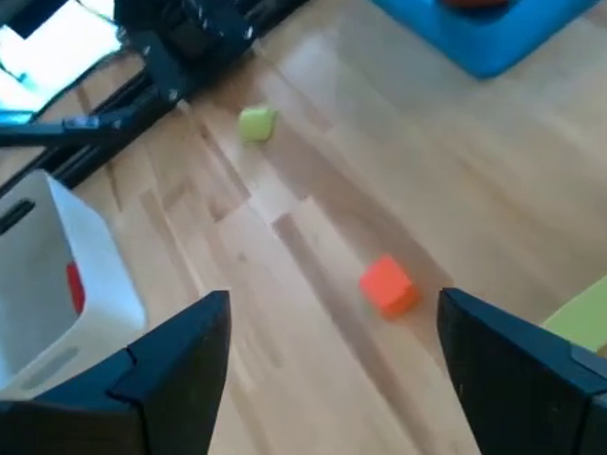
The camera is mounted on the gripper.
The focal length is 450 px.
After a left-right flip of the picture, where would the yellow-green block at [606, 310] sit relative to the orange cube at [390, 291]: left or right?
left

To stop the orange cube at [390, 291] from being pushed sideways into the yellow-green block at [606, 310], which side of the orange cube at [390, 291] should a stopper go on, right or left, as the camera sees it?
right

